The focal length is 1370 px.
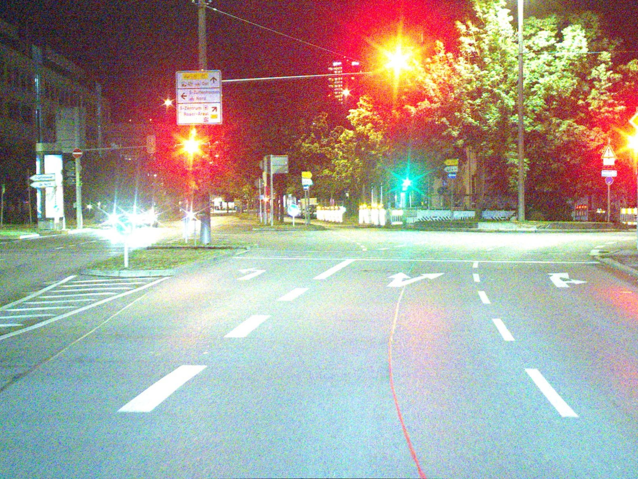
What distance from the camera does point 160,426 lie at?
954 cm

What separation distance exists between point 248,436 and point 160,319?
9.14 metres

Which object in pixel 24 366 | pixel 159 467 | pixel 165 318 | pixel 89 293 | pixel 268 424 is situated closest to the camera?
pixel 159 467

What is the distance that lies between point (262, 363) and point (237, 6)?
106 feet

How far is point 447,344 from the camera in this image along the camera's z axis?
51.3ft

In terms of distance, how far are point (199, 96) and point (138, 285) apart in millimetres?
20596

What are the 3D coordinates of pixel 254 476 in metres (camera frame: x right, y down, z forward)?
(-0.37, 1.35, 7.82)

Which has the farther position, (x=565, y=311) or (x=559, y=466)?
(x=565, y=311)

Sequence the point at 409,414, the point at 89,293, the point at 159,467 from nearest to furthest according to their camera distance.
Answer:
the point at 159,467 < the point at 409,414 < the point at 89,293

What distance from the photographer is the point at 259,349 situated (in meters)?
14.7

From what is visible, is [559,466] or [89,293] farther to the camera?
[89,293]

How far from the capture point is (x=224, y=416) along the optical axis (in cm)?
993

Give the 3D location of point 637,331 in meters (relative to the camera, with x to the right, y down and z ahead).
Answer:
(4.04, 1.15, 17.29)

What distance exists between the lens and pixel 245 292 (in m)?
23.5

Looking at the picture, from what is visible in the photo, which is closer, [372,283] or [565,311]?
[565,311]

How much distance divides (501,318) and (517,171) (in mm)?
60594

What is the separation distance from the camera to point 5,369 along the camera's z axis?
12.6 m

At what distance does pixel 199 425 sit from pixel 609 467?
291cm

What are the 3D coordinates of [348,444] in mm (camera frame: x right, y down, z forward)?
(191, 1317, 8871)

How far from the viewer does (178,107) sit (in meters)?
44.8

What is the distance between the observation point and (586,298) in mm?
22874

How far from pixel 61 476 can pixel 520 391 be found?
498 centimetres

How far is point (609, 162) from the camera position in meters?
77.6
